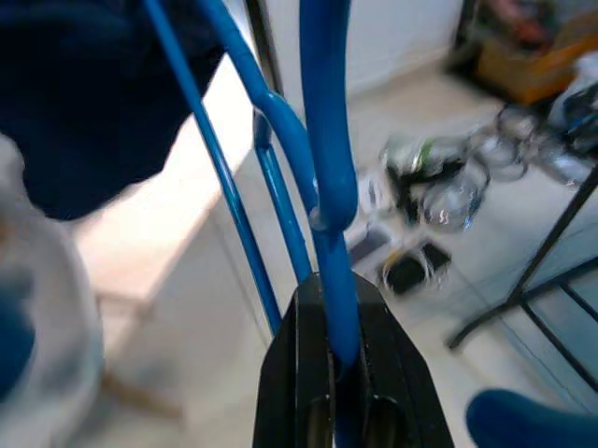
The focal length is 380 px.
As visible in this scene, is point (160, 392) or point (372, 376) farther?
point (160, 392)

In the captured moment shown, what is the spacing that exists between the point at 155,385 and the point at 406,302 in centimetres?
58.4

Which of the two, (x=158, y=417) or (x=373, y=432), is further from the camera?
(x=158, y=417)

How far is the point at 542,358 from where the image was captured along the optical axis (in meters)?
0.725

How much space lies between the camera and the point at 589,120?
96.6 centimetres

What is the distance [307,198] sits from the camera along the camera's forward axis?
77mm

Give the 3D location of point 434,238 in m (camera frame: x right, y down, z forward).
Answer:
(0.321, 0.050, 0.904)

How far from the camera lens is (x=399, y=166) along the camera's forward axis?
3.268 feet

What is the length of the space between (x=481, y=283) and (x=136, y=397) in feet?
2.620

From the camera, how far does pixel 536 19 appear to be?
3.319 ft

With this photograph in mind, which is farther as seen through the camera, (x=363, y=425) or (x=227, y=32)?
(x=227, y=32)

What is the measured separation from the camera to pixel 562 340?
2.373 feet

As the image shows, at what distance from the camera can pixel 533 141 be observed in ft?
3.268

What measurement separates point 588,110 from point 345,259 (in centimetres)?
118.6

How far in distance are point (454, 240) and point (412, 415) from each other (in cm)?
90.3

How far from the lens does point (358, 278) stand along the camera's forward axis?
0.286 feet

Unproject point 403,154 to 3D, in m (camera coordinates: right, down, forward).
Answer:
(0.277, -0.172, 1.015)
